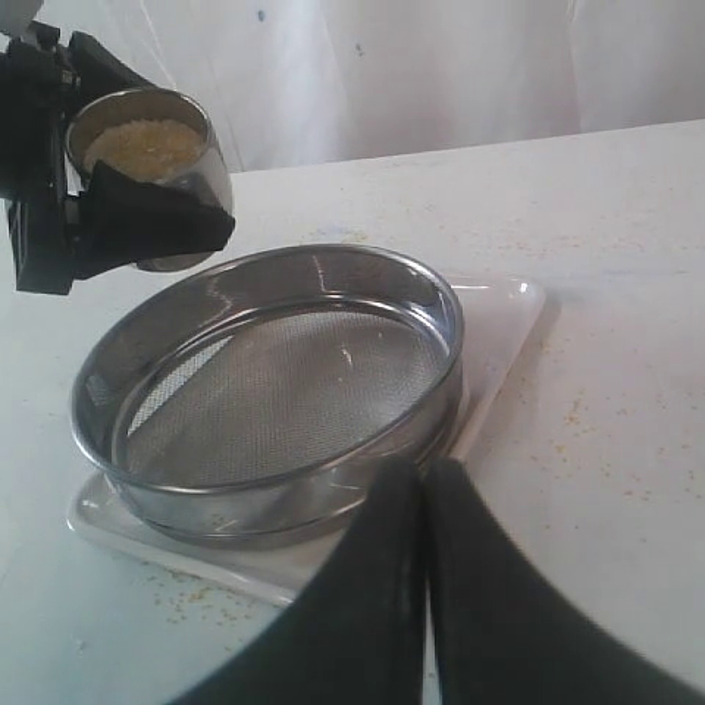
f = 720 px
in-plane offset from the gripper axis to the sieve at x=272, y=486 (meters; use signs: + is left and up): 0.06, -0.09
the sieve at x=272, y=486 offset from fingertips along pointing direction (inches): 6
